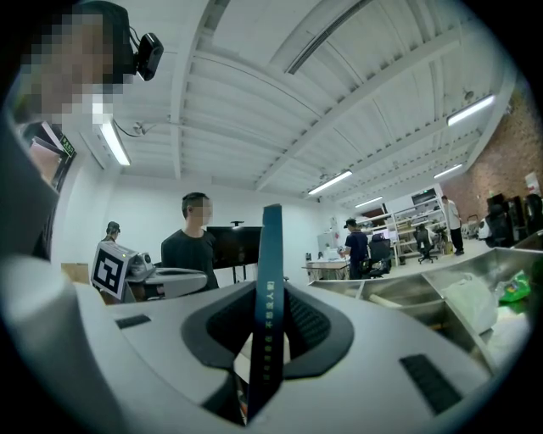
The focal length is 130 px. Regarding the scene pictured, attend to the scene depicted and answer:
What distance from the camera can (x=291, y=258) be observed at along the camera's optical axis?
10.241 feet

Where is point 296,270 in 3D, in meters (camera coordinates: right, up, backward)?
(0.659, -1.387, -3.105)

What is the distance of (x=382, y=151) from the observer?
2057 millimetres

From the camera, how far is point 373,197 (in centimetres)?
378.5

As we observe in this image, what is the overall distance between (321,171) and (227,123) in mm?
2209

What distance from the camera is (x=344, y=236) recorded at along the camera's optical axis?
4.124 m

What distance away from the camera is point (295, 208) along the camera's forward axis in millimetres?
3602

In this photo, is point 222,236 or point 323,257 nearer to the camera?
point 222,236

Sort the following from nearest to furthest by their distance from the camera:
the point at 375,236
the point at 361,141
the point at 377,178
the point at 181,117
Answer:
the point at 181,117 → the point at 361,141 → the point at 375,236 → the point at 377,178

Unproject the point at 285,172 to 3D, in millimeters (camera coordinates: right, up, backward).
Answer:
(330, 980, -2773)

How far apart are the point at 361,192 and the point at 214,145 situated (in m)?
4.572

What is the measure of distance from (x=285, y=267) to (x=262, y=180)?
2098 mm

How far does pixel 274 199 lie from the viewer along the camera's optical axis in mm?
3296

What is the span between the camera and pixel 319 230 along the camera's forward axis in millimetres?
3887

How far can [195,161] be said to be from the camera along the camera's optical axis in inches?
83.04

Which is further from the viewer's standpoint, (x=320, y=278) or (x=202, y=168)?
(x=320, y=278)

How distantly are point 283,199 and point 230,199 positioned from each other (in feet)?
4.736
